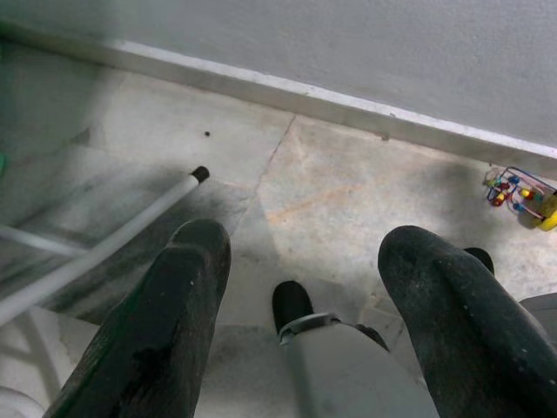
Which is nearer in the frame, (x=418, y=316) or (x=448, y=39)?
(x=418, y=316)

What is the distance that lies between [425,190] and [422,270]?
63.0 centimetres

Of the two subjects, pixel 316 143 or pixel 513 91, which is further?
pixel 316 143

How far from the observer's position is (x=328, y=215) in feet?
2.19

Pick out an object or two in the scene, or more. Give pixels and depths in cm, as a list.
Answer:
- pale skirting strip [331, 97]: 60.5 cm
- stone floor [348, 191]: 67.0 cm

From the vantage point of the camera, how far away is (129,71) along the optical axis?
2.433 feet

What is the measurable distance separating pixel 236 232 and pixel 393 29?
425mm

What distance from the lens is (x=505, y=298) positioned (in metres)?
0.06

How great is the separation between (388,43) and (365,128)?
0.23m

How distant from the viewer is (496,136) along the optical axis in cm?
57.9

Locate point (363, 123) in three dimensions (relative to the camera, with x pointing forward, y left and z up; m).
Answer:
(0.653, -0.149, 0.157)

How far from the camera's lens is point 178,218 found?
68.3cm

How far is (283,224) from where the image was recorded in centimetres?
66.9

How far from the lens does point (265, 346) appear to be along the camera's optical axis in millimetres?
638

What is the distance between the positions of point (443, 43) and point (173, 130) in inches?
19.87

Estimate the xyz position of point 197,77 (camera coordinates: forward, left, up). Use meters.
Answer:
(0.667, 0.161, 0.247)

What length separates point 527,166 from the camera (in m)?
0.63
